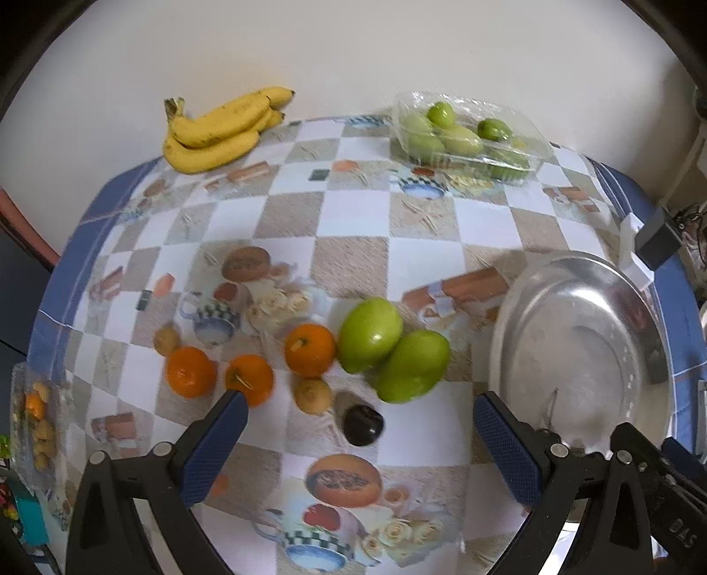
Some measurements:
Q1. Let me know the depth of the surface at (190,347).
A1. About 181 millimetres.

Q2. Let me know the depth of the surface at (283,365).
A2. About 199 millimetres.

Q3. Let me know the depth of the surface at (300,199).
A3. About 267 millimetres.

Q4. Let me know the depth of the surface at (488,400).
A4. About 97 millimetres.

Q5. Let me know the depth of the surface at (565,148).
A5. About 302 millimetres.

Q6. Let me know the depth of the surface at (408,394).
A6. About 160 millimetres.

